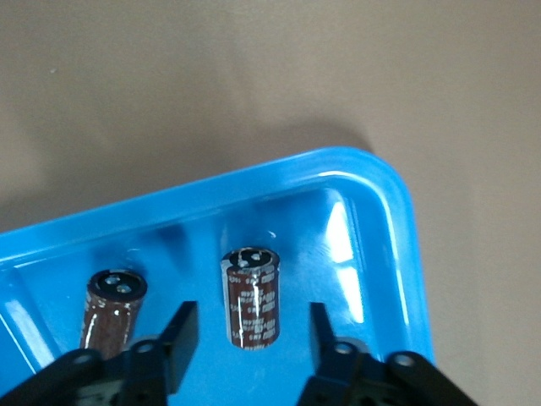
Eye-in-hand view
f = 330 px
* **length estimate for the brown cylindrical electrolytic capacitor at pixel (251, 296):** 0.05 meters
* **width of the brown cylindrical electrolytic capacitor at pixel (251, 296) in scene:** 0.03 meters
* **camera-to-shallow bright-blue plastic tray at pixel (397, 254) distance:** 0.15 meters
